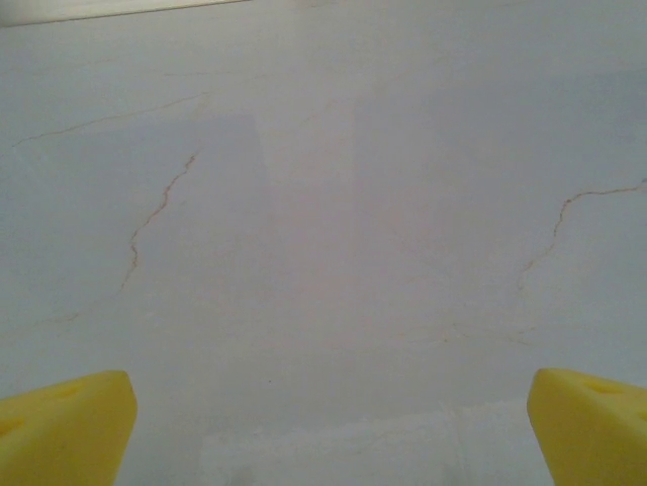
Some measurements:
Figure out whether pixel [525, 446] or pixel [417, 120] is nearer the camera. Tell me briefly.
Looks like pixel [525, 446].

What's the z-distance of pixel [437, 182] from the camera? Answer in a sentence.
The depth is 21.4 centimeters.

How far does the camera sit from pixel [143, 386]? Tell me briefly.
About 15.6 centimeters.

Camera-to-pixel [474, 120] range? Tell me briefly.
24.4 centimeters.

